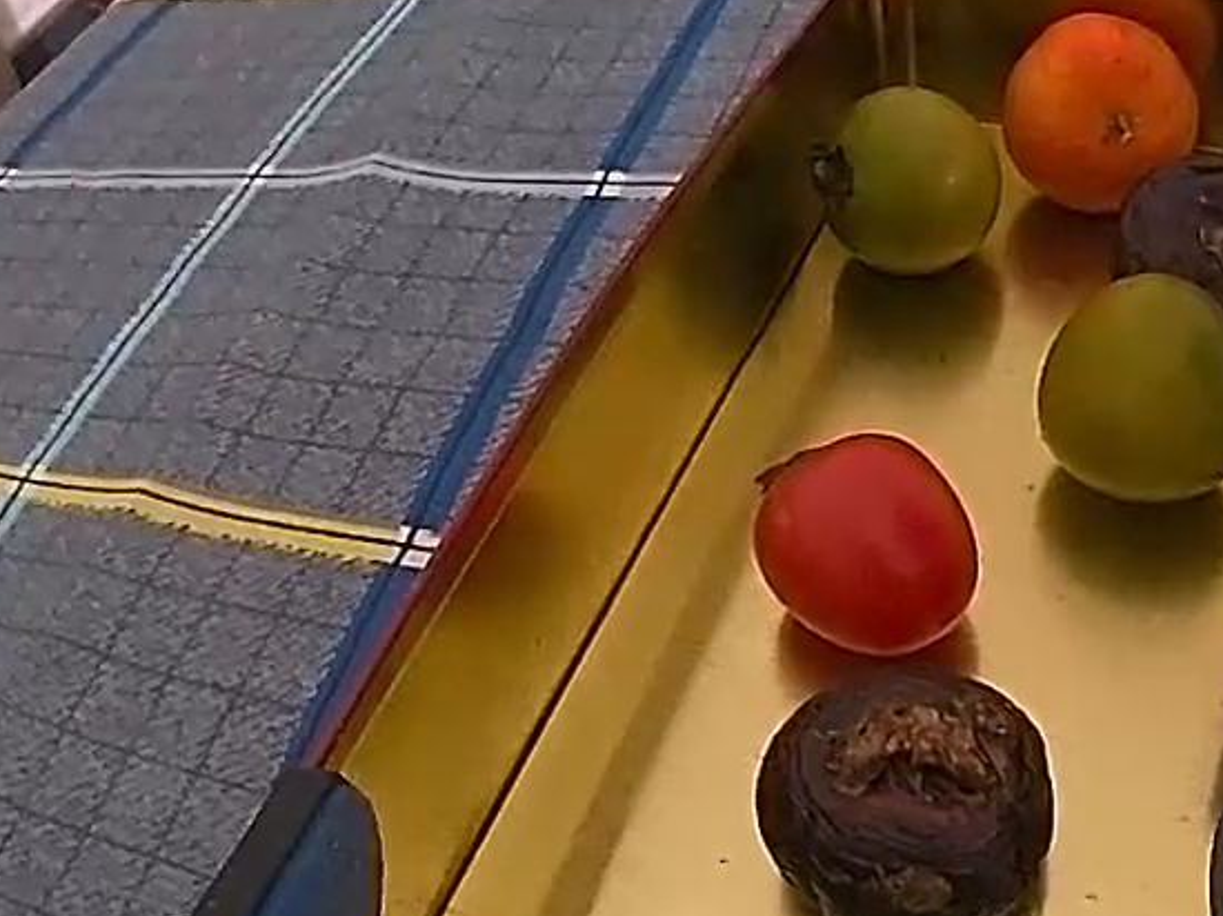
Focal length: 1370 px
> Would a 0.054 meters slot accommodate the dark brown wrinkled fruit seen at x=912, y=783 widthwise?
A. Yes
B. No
A.
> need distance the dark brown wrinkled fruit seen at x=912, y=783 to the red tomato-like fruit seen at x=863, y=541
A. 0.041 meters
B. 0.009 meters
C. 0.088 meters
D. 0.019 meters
A.
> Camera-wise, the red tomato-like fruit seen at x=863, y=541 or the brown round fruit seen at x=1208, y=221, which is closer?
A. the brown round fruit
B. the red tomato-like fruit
B.
